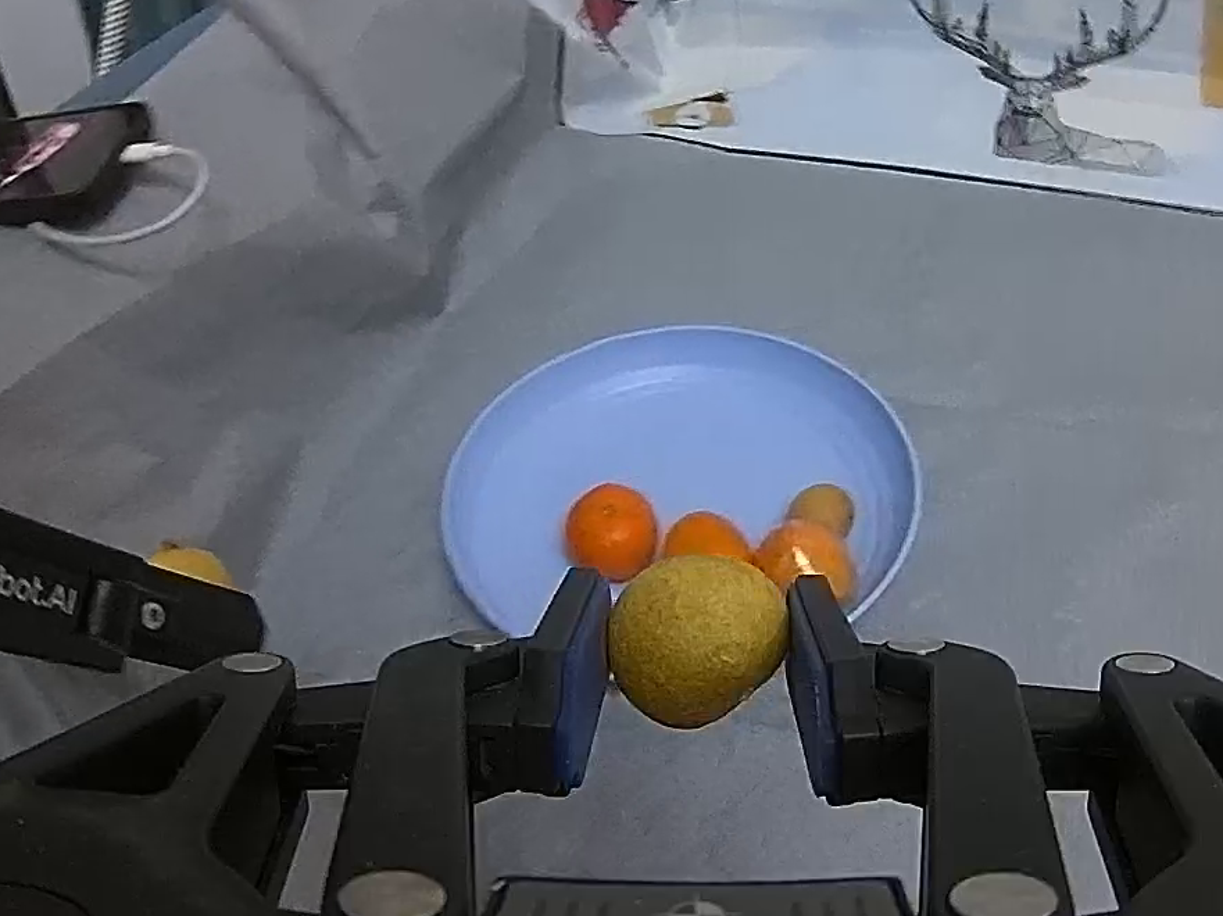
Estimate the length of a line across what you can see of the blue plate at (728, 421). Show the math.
Real span ≈ 19.8 cm
Edge pixels: (445, 490), (917, 462)
Apparent span = √((917 − 445)² + (490 − 462)²) = 473 px
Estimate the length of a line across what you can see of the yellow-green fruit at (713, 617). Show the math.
Real span ≈ 2.3 cm
Edge pixels: (626, 694), (763, 574)
Apparent span = √((763 − 626)² + (694 − 574)²) = 182 px
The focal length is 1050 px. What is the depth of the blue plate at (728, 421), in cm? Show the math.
Depth = focal length × real span ÷ apparent span = 1050 × 19.8 ÷ 473 = 44.0 cm
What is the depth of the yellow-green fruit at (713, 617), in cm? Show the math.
Depth = focal length × real span ÷ apparent span = 1050 × 2.3 ÷ 182 = 13.3 cm
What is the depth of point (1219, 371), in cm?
47.8
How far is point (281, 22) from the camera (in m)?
0.476
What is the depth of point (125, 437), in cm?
37.3
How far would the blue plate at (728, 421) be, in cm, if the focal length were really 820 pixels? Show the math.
Depth = focal length × real span ÷ apparent span = 820 × 19.8 ÷ 473 = 34.3 cm
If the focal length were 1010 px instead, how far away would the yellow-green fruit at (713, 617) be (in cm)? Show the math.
Depth = focal length × real span ÷ apparent span = 1010 × 2.3 ÷ 182 = 12.8 cm
